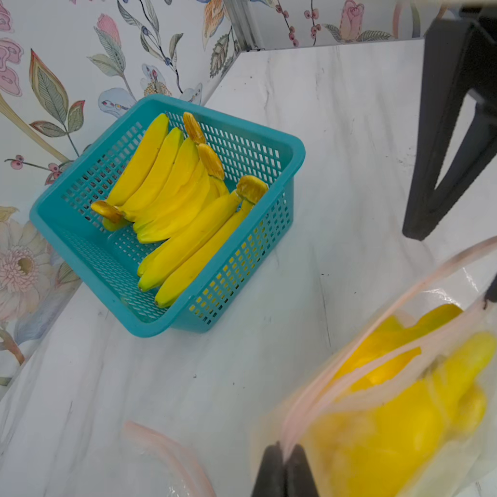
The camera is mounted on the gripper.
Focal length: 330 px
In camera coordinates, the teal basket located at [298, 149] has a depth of 35.7 cm.
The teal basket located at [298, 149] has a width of 26.2 cm.
